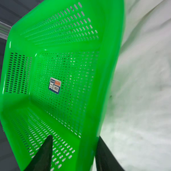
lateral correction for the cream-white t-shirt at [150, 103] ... Right 121mm
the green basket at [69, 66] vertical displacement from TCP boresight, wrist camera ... Up 27mm
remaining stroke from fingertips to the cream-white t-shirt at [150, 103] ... 57mm
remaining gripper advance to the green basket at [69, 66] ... 146mm
